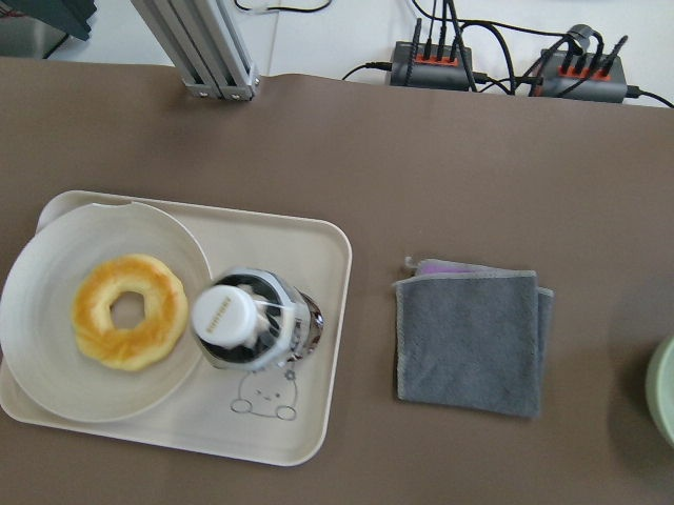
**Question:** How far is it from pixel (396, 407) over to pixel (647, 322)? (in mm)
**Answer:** 237

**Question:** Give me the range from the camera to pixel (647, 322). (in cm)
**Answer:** 43.5

